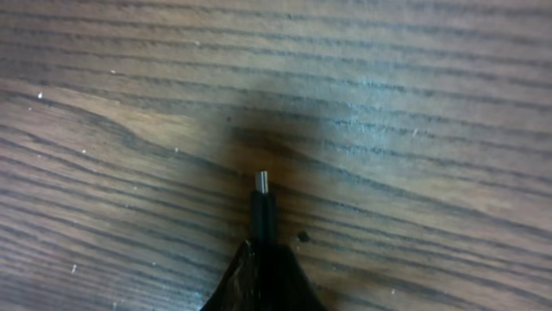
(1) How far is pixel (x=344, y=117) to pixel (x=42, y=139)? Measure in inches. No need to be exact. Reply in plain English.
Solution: distance from pixel (x=344, y=117) to pixel (x=42, y=139) is roughly 4 inches
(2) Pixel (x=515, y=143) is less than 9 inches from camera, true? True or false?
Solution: True.
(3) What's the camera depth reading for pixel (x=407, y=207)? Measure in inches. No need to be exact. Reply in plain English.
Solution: Along the camera's viewing axis, pixel (x=407, y=207) is 4 inches out.
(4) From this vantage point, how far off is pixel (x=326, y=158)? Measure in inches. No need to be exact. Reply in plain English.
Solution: From where the picture was taken, pixel (x=326, y=158) is about 4 inches away.
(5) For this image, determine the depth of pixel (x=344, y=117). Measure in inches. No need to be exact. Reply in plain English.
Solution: From the lens, pixel (x=344, y=117) is about 4 inches away.
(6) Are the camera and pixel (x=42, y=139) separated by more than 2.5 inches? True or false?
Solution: True.
